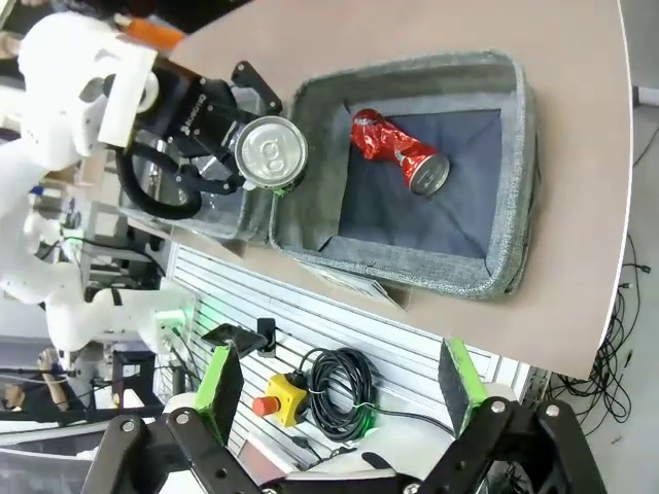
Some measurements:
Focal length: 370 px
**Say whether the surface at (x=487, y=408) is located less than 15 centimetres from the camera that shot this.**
Yes.

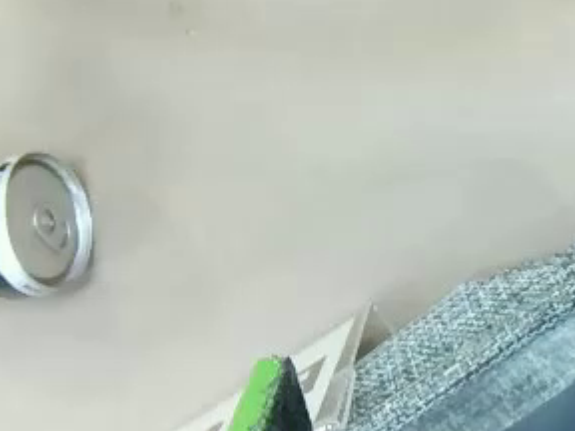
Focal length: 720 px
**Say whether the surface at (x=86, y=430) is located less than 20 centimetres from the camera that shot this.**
No.

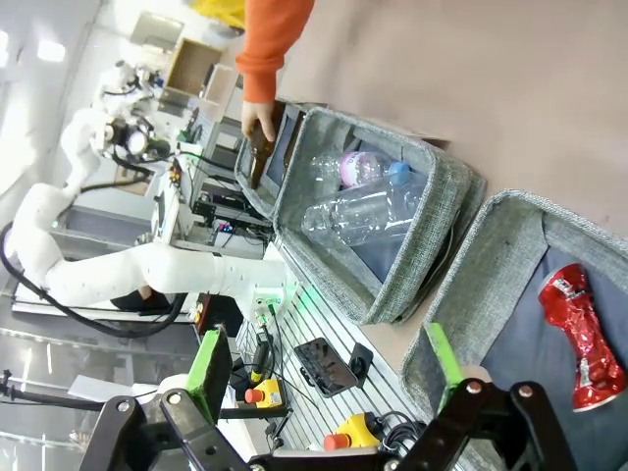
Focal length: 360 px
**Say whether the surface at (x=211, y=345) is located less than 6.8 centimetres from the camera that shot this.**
No.

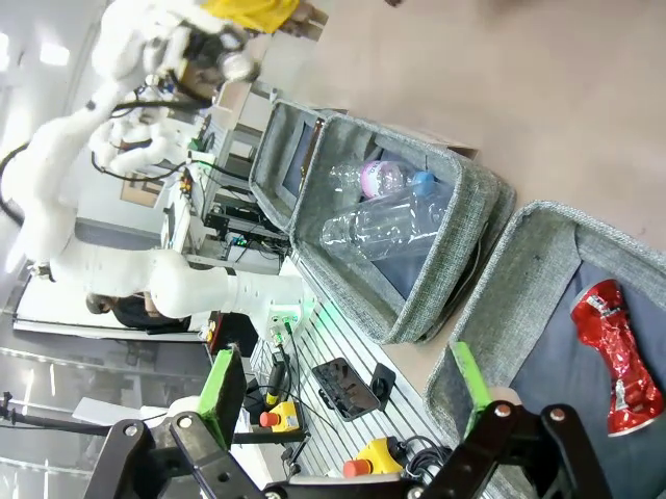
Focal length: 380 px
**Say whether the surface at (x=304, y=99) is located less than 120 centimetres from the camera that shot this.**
Yes.

